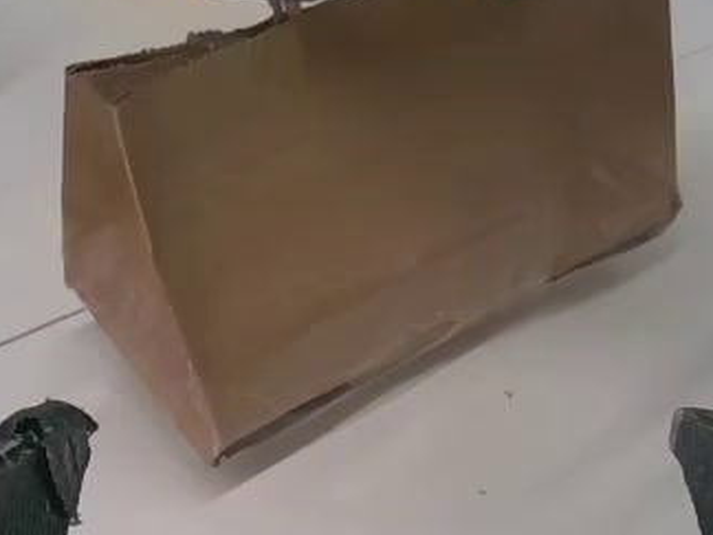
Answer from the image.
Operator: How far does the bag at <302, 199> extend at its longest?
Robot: 22.7cm.
